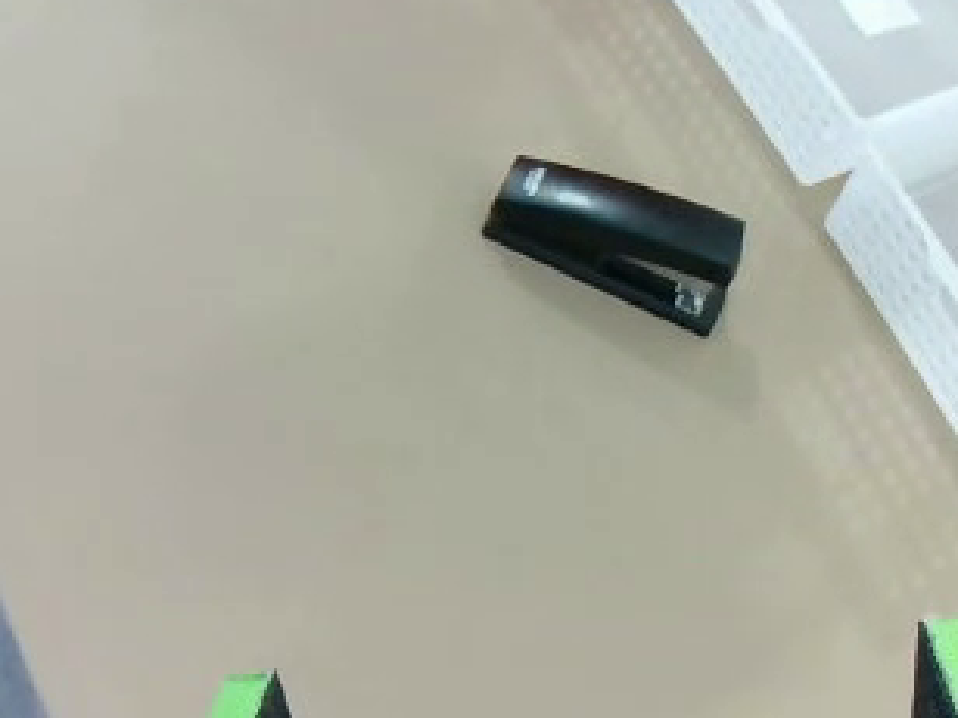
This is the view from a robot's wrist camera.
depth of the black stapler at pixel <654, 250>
49.6cm
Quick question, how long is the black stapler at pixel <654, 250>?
11.0cm
